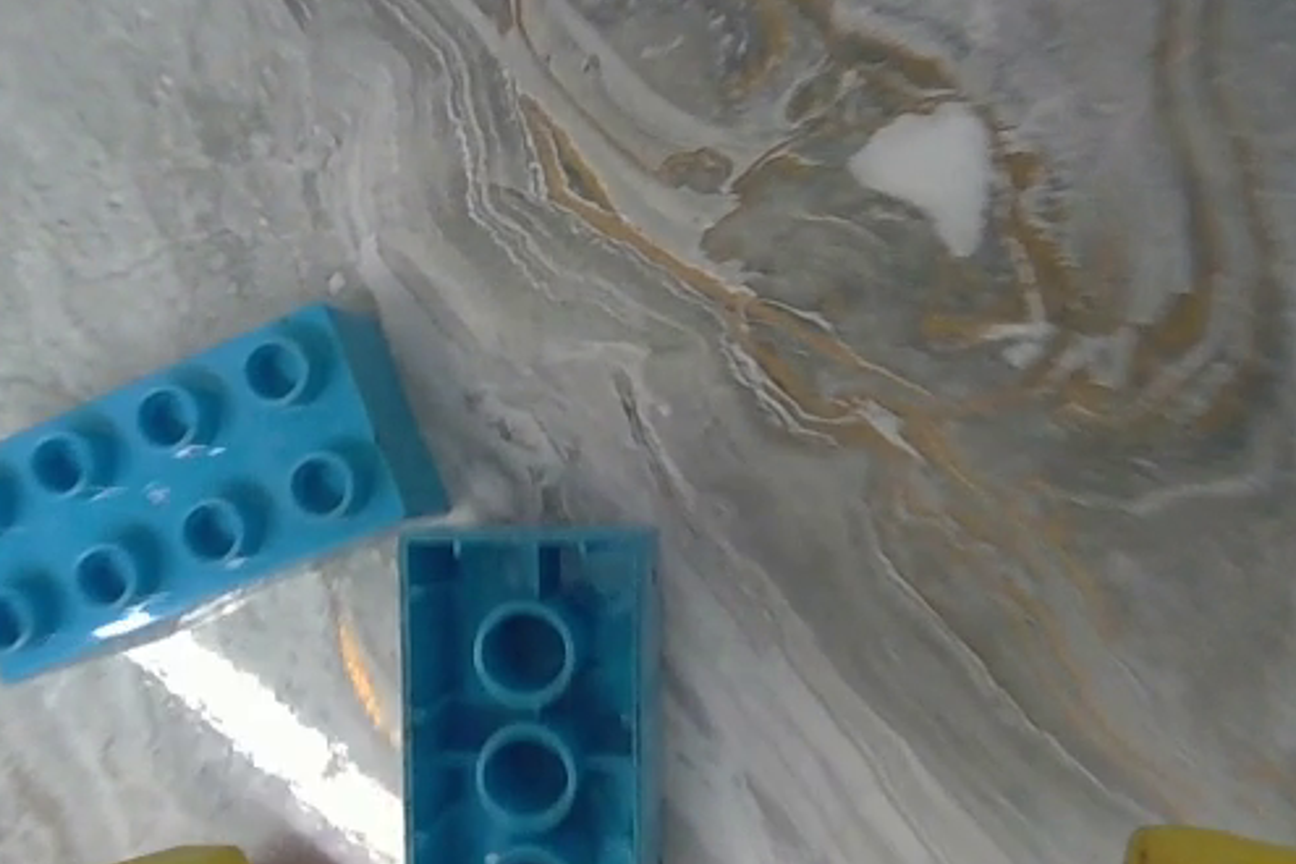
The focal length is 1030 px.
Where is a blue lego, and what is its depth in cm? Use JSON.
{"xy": [263, 454], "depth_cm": 13.6}
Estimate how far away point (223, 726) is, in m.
0.16
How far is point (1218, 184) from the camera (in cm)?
14.3
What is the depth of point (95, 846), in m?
0.16
